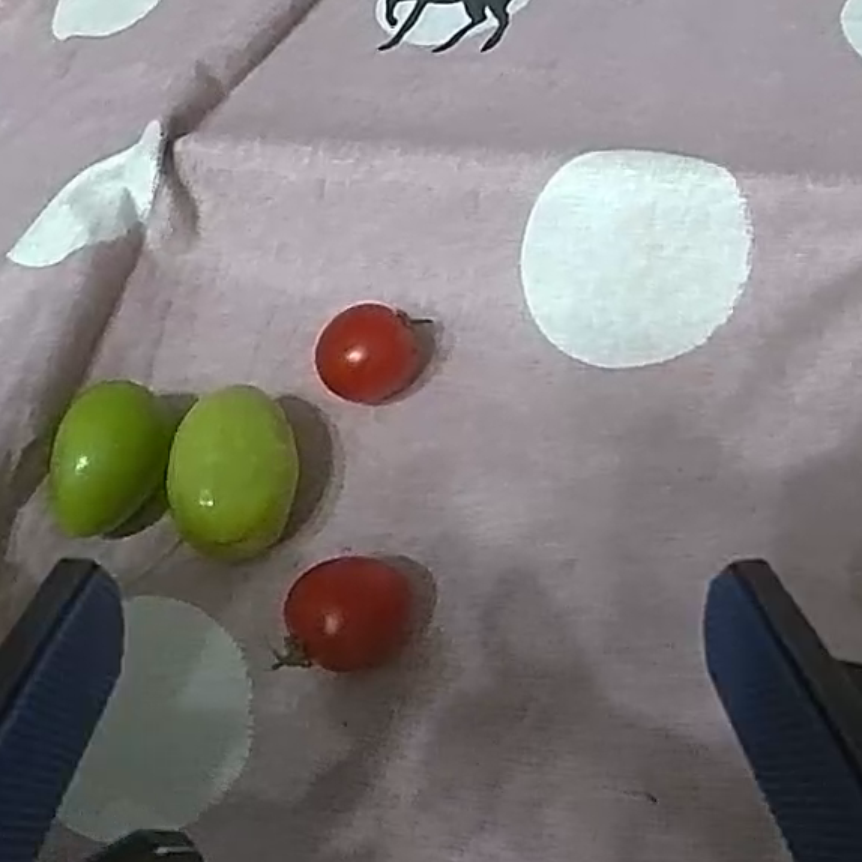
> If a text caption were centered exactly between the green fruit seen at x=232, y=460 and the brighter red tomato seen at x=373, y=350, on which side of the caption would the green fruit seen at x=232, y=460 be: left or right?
left
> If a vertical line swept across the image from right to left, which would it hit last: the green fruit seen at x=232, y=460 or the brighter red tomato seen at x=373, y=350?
the green fruit
